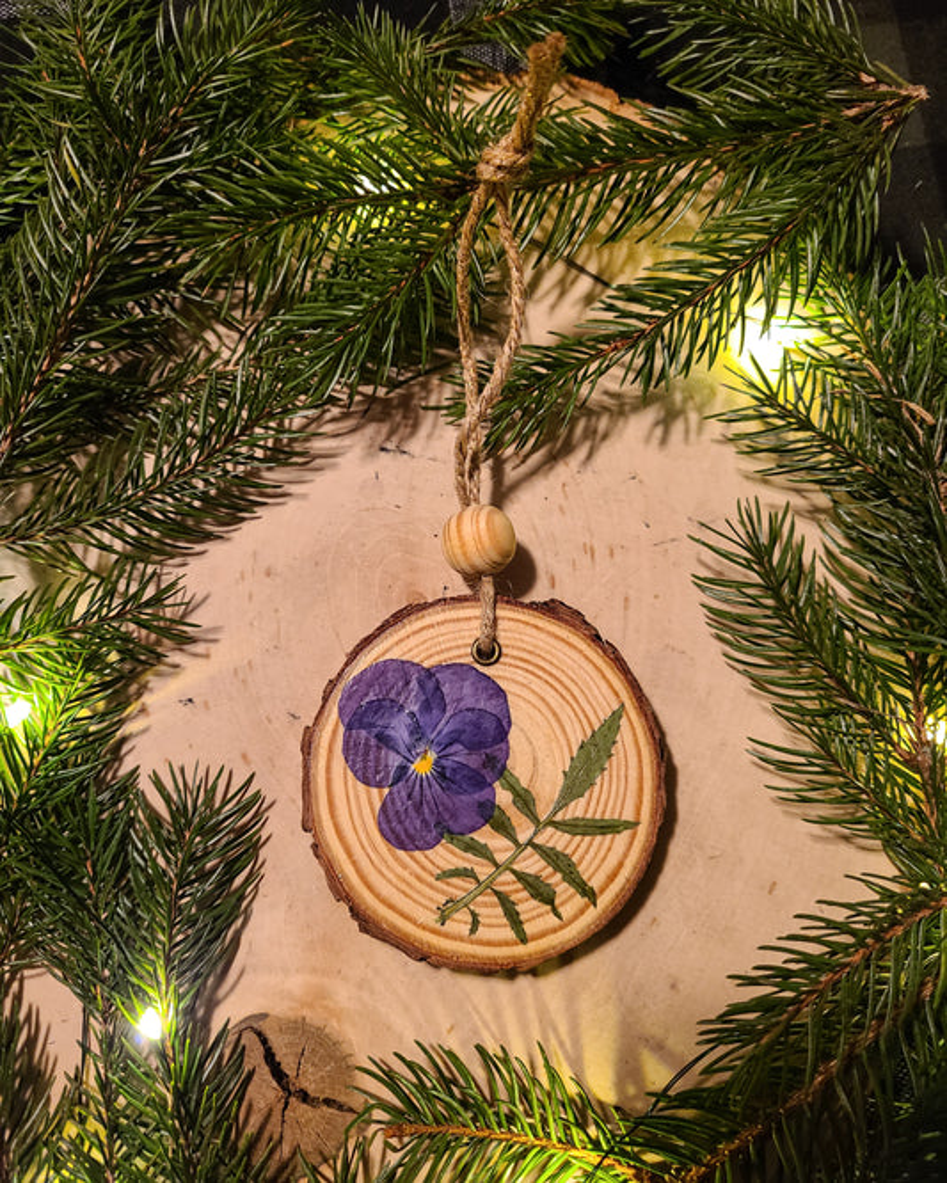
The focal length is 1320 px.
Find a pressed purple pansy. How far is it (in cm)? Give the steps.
Pixel: (427, 746)
Endpoints: (402, 661), (452, 832)
Size in the image = sqrt((452 - 402)^2 + (832 - 661)^2) = 178 px
Actual size: about 3.7 cm
Depth = focal length * actual size / size in the image = 1320 * 3.7 / 178 = 27.4 cm
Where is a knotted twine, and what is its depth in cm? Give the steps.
Pixel: (496, 189)
Endpoints: (475, 652), (533, 45)
Size in the image = sqrt((533 - 475)^2 + (652 - 45)^2) = 610 px
Actual size: about 11.5 cm
Depth = focal length * actual size / size in the image = 1320 * 11.5 / 610 = 24.9 cm
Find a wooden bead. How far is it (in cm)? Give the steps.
Pixel: (478, 540)
Endpoints: (445, 555), (512, 526)
Size in the image = sqrt((512 - 445)^2 + (555 - 526)^2) = 73 px
Actual size: about 1.5 cm
Depth = focal length * actual size / size in the image = 1320 * 1.5 / 73 = 27.1 cm
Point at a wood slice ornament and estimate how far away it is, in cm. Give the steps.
Pixel: (487, 716)
Endpoints: (473, 965), (537, 48)
Size in the image = sqrt((537 - 473)^2 + (965 - 48)^2) = 919 px
Actual size: about 19.2 cm
Depth = focal length * actual size / size in the image = 1320 * 19.2 / 919 = 27.6 cm
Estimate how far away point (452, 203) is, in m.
0.269
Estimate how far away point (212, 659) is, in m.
0.293
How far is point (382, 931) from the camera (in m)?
0.268
